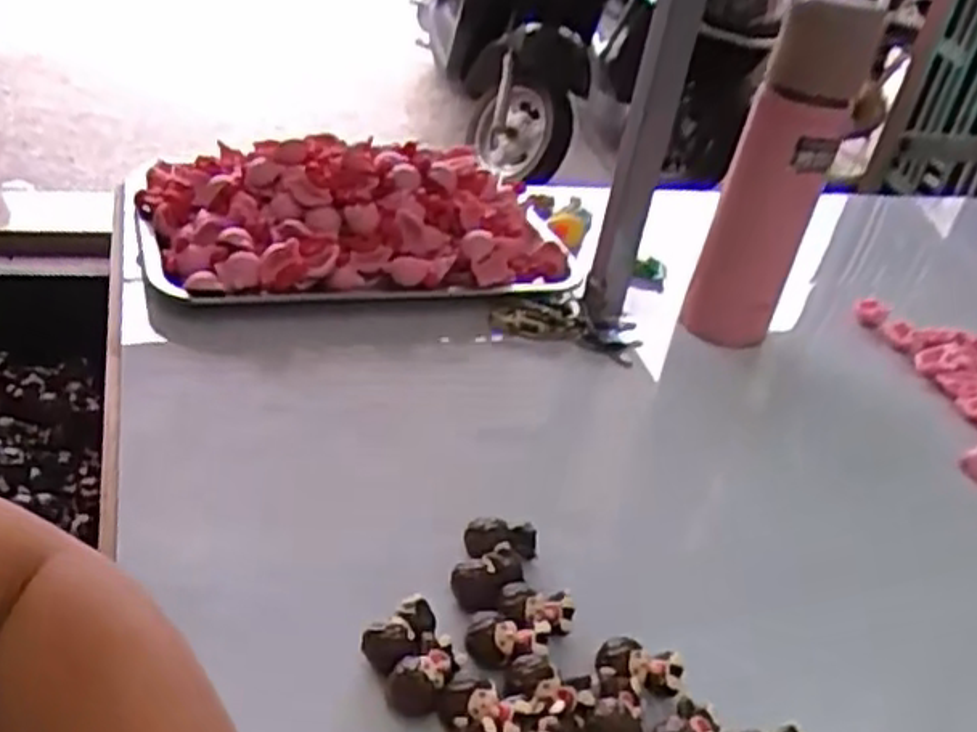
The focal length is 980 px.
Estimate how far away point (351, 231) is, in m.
0.780
